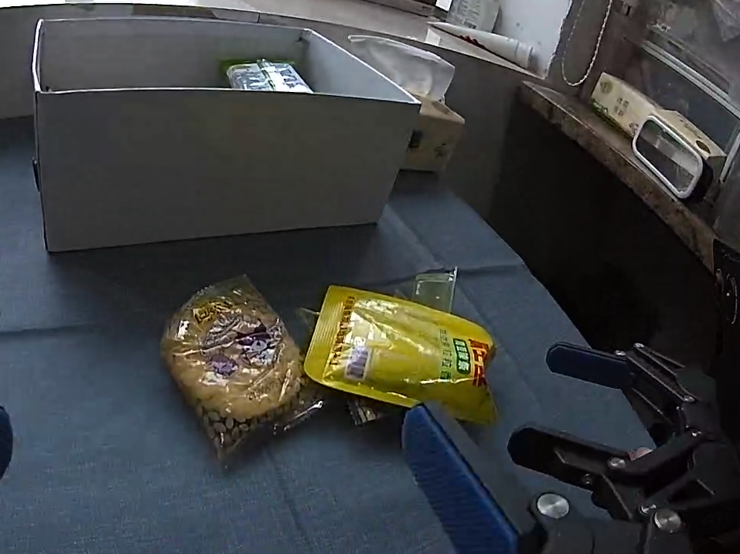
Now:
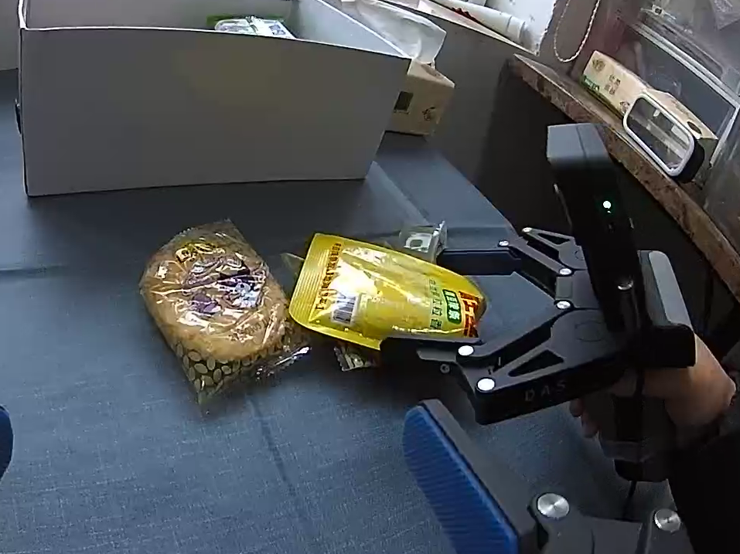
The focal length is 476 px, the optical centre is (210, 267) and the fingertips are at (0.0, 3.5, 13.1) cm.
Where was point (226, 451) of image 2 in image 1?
[244, 503]
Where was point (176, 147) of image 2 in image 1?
[193, 203]
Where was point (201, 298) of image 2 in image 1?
[219, 358]
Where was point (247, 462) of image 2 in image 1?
[265, 513]
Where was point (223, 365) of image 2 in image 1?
[241, 423]
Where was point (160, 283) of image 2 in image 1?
[179, 345]
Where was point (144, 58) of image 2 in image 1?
[159, 118]
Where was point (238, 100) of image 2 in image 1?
[252, 155]
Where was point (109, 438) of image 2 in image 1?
[133, 493]
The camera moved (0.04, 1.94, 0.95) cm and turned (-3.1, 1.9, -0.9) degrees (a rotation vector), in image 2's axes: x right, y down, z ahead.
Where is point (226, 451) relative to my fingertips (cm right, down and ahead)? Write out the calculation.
Same point in image 1: (244, 503)
Lens distortion: too large to triangulate
Depth: about 21.0 cm
Right of the camera: about 0.7 cm
Down from the camera: about 8.6 cm
From the fingertips = (right, down, depth) - fingertips = (0.7, 8.6, 21.0) - (0.0, 3.5, 13.1) = (0.7, 5.1, 7.9) cm
If I closed now, would that point be between the fingertips? no
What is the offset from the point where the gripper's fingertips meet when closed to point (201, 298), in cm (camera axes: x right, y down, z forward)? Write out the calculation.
Same point in image 1: (219, 358)
Lens distortion: small
With the camera's turn undone = (219, 358) rotated by (3.1, -1.9, 0.9) degrees = (202, 332)
Parallax in y = 332 - 298 = 34 px
Pixels from centre = 332 - 267 = 65 px
Depth = (focal length * move down - pixels from centre * move ahead) / parallax = (476 * 1.94 - 65 * 0.95) / 34 = (923.44 - 61.75) / 34 = 861.69 / 34 = 25.3 cm
Right of the camera = (x - centre x) * depth / focal length = (201 - 210) * 25.3 / 476 = -0.5 cm
Down from the camera = (y - centre y) * depth / focal length = (298 - 267) * 25.3 / 476 = 1.6 cm
From the fingertips = (right, down, depth) - fingertips = (-0.5, 1.6, 25.3) - (0.0, 3.5, 13.1) = (-0.5, -1.9, 12.2) cm
If I closed now, would that point be between the fingertips? no
